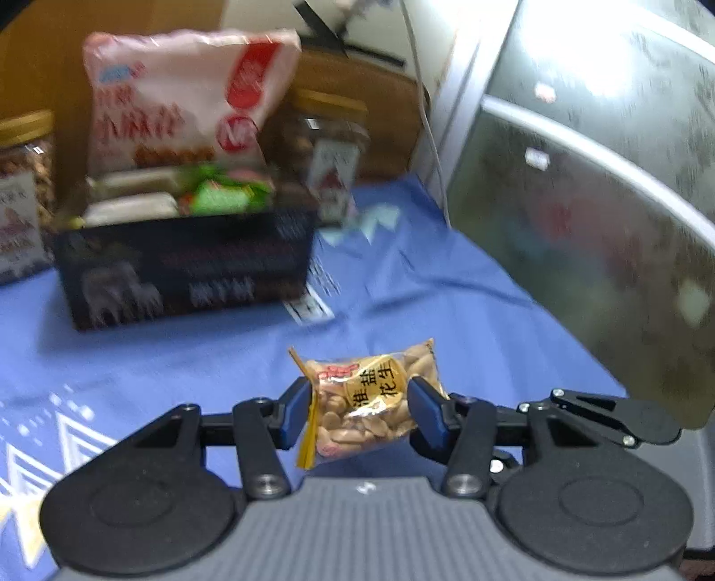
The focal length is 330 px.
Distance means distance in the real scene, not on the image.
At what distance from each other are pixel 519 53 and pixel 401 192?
0.341 m

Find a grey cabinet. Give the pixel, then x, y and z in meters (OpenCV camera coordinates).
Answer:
(581,178), at (0.326, -0.195, 0.399)

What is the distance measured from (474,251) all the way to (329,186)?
0.232 m

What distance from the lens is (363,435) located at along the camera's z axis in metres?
0.136

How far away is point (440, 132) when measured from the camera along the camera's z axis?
545mm

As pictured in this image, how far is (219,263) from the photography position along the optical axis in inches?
8.61

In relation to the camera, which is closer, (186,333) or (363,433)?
(363,433)

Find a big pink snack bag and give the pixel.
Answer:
[178,98]

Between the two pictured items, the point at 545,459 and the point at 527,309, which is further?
the point at 527,309

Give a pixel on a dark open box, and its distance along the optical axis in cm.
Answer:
[187, 264], 20.5 cm

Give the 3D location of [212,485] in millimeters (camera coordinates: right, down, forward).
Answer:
(-31, 36, 56)

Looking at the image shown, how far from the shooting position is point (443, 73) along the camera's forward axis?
497 mm

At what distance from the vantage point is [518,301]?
0.396 metres

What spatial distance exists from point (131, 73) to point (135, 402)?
0.288m

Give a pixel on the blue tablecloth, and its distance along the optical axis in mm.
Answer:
(447, 291), 359 mm

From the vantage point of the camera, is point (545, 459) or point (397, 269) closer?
point (545, 459)

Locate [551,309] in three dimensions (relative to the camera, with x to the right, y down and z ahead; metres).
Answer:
(0.308, 0.004, 0.492)

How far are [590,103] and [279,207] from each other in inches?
18.99

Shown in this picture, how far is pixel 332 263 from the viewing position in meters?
0.343

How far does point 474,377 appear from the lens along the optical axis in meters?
0.262

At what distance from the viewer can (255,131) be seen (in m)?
0.295
